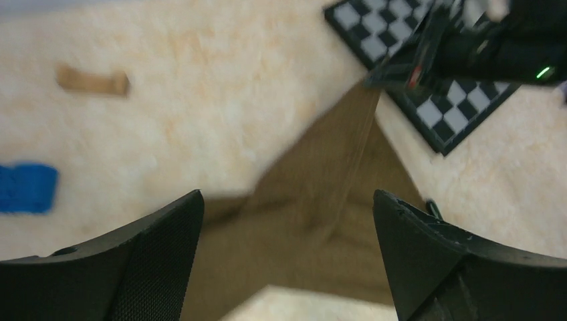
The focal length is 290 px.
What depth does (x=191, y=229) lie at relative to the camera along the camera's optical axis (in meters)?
0.129

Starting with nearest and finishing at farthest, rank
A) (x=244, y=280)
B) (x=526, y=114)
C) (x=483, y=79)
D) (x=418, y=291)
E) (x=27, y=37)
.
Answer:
(x=418, y=291) → (x=483, y=79) → (x=244, y=280) → (x=27, y=37) → (x=526, y=114)

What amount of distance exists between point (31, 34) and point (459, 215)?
0.667m

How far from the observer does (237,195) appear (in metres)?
0.383

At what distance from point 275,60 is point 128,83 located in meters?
0.215

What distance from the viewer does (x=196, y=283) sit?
34.3 centimetres

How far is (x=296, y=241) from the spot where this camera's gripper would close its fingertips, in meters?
0.237

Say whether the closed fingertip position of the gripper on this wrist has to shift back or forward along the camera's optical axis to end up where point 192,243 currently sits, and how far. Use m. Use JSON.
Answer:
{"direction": "back", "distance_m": 0.019}

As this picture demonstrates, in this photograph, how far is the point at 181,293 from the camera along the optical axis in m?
0.118

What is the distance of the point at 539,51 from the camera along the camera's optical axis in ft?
0.836

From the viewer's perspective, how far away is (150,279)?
3.57 inches

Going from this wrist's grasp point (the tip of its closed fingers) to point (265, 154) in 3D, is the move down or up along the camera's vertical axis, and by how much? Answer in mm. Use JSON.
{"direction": "up", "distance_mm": 27}

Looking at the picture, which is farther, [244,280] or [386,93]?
[386,93]

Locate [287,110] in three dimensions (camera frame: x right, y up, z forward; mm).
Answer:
(-2, 76, 436)

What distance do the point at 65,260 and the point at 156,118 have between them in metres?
0.362

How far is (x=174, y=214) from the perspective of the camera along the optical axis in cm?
11.1

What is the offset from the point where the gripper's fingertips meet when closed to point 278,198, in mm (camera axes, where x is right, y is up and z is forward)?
(-13, -31, 227)

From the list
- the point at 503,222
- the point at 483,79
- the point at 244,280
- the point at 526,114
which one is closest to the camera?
the point at 483,79

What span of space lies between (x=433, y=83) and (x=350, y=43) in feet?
0.615

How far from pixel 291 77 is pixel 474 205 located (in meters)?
0.360

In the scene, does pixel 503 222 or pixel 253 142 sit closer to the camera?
pixel 253 142

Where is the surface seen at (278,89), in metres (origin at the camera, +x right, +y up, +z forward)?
(-0.015, 0.108, 0.442)

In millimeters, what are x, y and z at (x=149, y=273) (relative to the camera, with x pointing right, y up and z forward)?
(-44, -36, 91)

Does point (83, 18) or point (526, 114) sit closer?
point (83, 18)

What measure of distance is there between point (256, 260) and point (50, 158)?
28.0 cm

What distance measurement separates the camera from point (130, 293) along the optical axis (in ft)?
0.262

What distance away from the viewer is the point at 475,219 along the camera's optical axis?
45.5cm
